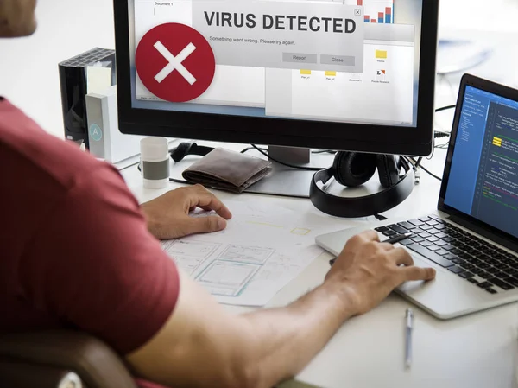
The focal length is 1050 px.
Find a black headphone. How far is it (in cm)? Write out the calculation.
Pixel: (358, 176)
Edges: (309, 194), (413, 175)
Apparent span = √((413 − 309)² + (194 − 175)²) = 106 px
Physical span ≈ 16.5 cm
Distance from the camera = focal length × physical span ÷ apparent span = 1050 × 16.5 ÷ 106 = 163.4 cm
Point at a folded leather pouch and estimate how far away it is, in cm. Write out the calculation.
Pixel: (227, 170)
Edges: (182, 173), (271, 169)
Apparent span = √((271 − 182)² + (173 − 169)²) = 89 px
Physical span ≈ 14.5 cm
Distance from the camera = focal length × physical span ÷ apparent span = 1050 × 14.5 ÷ 89 = 171.1 cm
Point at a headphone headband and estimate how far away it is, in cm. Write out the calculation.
Pixel: (361, 201)
Edges: (311, 200), (411, 192)
Apparent span = √((411 − 311)² + (200 − 192)²) = 100 px
Physical span ≈ 15.2 cm
Distance from the camera = focal length × physical span ÷ apparent span = 1050 × 15.2 ÷ 100 = 159.6 cm
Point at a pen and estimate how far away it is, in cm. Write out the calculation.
Pixel: (387, 241)
Edges: (329, 262), (411, 233)
Apparent span = √((411 − 329)² + (262 − 233)²) = 87 px
Physical span ≈ 12.2 cm
Distance from the camera = focal length × physical span ÷ apparent span = 1050 × 12.2 ÷ 87 = 147.2 cm
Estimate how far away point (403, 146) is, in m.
1.581
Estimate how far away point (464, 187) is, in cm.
150.9
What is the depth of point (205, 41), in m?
1.606
